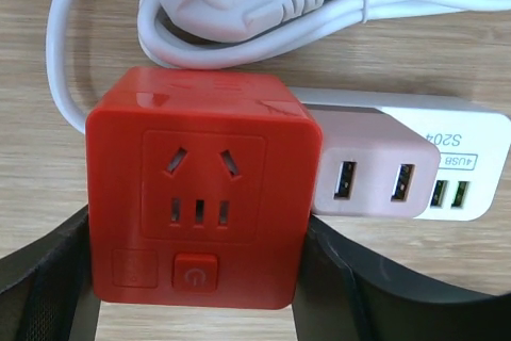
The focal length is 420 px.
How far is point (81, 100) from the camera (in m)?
0.189
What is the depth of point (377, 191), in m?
0.126
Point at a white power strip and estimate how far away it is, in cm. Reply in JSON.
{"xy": [471, 133], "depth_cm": 16.7}
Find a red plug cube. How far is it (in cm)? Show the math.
Pixel: (202, 157)
Edges: (89, 183), (312, 193)
Size in the image = √((312 - 89)² + (193 - 183)²) = 223 px
Actual size ≈ 5.8 cm
Distance from the camera = focal length × actual size / size in the image = 420 × 5.8 / 223 = 10.9 cm
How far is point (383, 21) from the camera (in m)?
0.179
